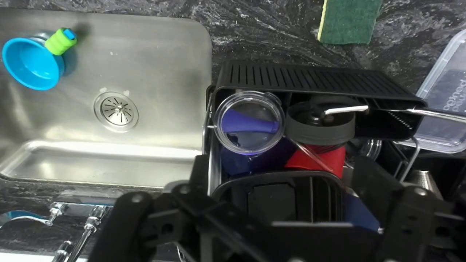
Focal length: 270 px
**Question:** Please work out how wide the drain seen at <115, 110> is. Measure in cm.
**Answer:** 11.2 centimetres

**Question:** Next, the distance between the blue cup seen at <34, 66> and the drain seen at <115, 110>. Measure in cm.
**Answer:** 19.9 centimetres

